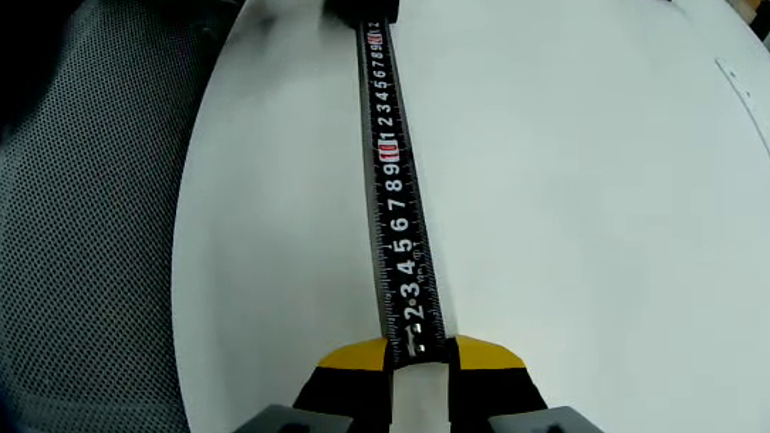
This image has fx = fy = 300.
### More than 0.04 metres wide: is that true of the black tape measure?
no

